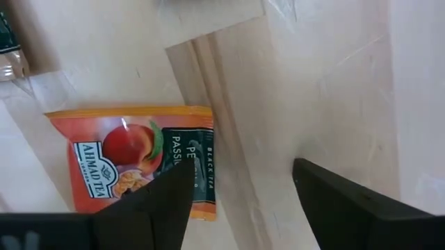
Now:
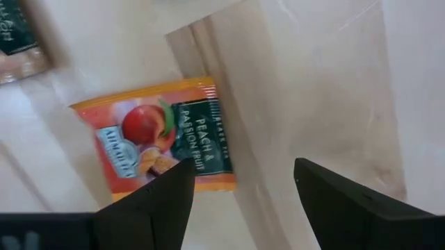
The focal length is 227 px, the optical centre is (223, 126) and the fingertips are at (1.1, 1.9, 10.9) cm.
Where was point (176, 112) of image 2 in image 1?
[167, 136]
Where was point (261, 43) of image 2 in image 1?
[267, 67]
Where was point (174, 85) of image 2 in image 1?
[168, 108]
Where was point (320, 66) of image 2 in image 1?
[326, 94]
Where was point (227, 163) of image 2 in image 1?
[210, 193]
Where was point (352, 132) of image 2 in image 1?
[353, 161]
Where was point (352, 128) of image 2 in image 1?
[353, 157]
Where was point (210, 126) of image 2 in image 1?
[199, 155]
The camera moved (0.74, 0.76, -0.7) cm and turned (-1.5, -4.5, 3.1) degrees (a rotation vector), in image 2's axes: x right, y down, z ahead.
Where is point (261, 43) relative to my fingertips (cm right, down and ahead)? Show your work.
Same point in image 1: (267, 67)
Lens distortion: small
Corrected for the turn = (267, 67) rotated by (1.5, 4.5, -3.1) degrees = (283, 57)
Disparity in x = 283 − 261 = 22 px
Pixels from centre = 283 − 223 = 60 px
Depth = (focal length × move right − pixels from centre × move ahead) / disparity = (227 × 0.74 − 60 × (-0.7)) / 22 = (167.98 − (-42)) / 22 = 209.98 / 22 = 9.5 cm
Right of the camera = (x − centre x) × depth / focal length = (261 − 223) × 9.5 / 227 = 1.6 cm
Down from the camera = (y − centre y) × depth / focal length = (43 − 126) × 9.5 / 227 = -3.5 cm
Offset = (right, down, depth) − fingertips = (1.6, -3.5, 9.5) − (1.1, 1.9, 10.9) = (0.5, -5.4, -1.4) cm
Between the fingers? no
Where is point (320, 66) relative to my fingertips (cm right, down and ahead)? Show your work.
Same point in image 1: (326, 94)
Lens distortion: small
Corrected for the turn = (326, 94) rotated by (1.5, 4.5, -3.1) degrees = (347, 80)
Disparity in x = 347 − 320 = 27 px
Pixels from centre = 347 − 223 = 124 px
Depth = (focal length × move right − pixels from centre × move ahead) / disparity = (227 × 0.74 − 124 × (-0.7)) / 27 = (167.98 − (-86.8)) / 27 = 254.78 / 27 = 9.4 cm
Right of the camera = (x − centre x) × depth / focal length = (320 − 223) × 9.4 / 227 = 4.0 cm
Down from the camera = (y − centre y) × depth / focal length = (66 − 126) × 9.4 / 227 = -2.5 cm
Offset = (right, down, depth) − fingertips = (4.0, -2.5, 9.4) − (1.1, 1.9, 10.9) = (2.9, -4.4, -1.5) cm
Between the fingers? no
